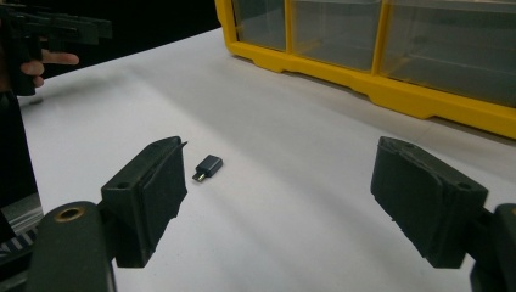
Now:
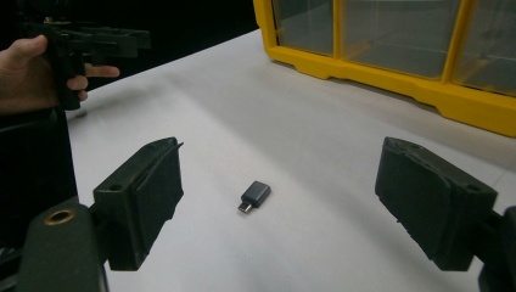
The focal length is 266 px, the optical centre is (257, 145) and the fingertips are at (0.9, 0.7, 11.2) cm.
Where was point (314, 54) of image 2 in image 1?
[269, 49]
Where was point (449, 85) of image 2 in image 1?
[377, 77]
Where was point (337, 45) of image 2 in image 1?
[289, 41]
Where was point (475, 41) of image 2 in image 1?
[399, 43]
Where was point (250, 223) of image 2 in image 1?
[204, 191]
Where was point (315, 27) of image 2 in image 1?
[273, 26]
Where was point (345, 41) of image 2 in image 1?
[296, 39]
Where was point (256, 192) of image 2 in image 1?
[209, 163]
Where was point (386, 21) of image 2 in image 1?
[333, 23]
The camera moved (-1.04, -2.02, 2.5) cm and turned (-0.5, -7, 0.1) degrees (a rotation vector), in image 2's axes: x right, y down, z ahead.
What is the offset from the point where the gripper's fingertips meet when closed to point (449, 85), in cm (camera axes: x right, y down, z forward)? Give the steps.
Same point in image 1: (377, 77)
Lens distortion: small
With the camera's turn undone = (377, 77) rotated by (0.5, 7, -0.1) degrees = (419, 70)
Parallax in x = 419 - 449 = -30 px
Pixels from centre = 419 - 257 = 162 px
Depth = (focal length * move right - pixels from centre * move ahead) / parallax = (266 * (-1.04) - 162 * 2.5) / (-30) = (-276.64 - 405) / (-30) = -681.64 / (-30) = 22.7 cm
Right of the camera: about 16.6 cm
Down from the camera: about -5.2 cm
From the fingertips = (right, down, depth) - fingertips = (16.6, -5.2, 22.7) - (0.9, 0.7, 11.2) = (15.7, -5.9, 11.5) cm
Between the fingers? no
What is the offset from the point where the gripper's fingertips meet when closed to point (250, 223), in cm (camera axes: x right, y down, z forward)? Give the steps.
Same point in image 1: (204, 191)
Lens distortion: small
With the camera's turn undone = (204, 191) rotated by (0.5, 7, -0.1) degrees = (237, 188)
Parallax in y = 188 - 223 = -35 px
Pixels from centre = 188 - 145 = 43 px
Depth = (focal length * move down - pixels from centre * move ahead) / parallax = (266 * (-2.02) - 43 * 2.5) / (-35) = (-537.32 - 107.5) / (-35) = -644.82 / (-35) = 18.4 cm
Right of the camera = (x - centre x) * depth / focal length = (250 - 257) * 18.4 / 266 = -0.5 cm
Down from the camera = (y - centre y) * depth / focal length = (223 - 145) * 18.4 / 266 = 5.4 cm
From the fingertips = (right, down, depth) - fingertips = (-0.5, 5.4, 18.4) - (0.9, 0.7, 11.2) = (-1.4, 4.7, 7.2) cm
Between the fingers? no
